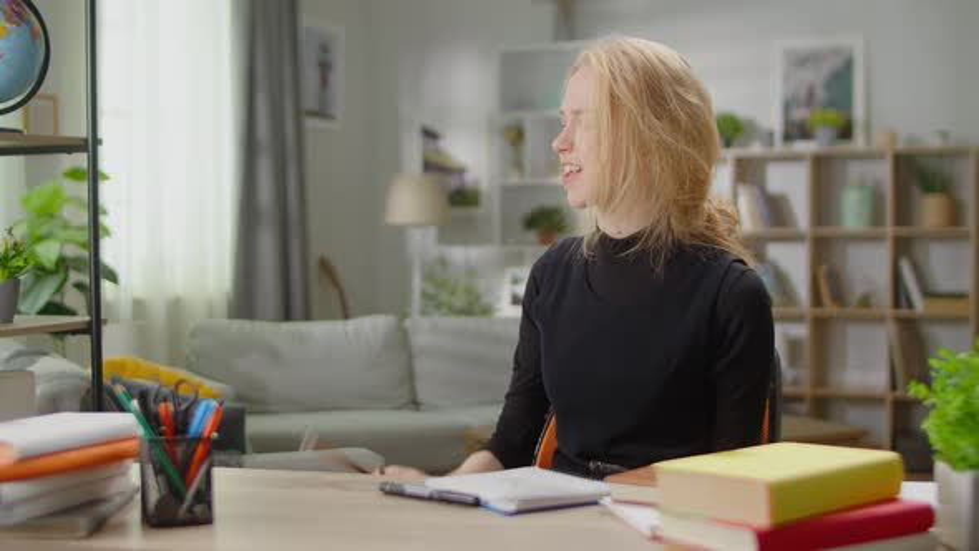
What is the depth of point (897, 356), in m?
5.91
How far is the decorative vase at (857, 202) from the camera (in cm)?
600.8
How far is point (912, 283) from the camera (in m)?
5.90
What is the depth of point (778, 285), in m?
6.30
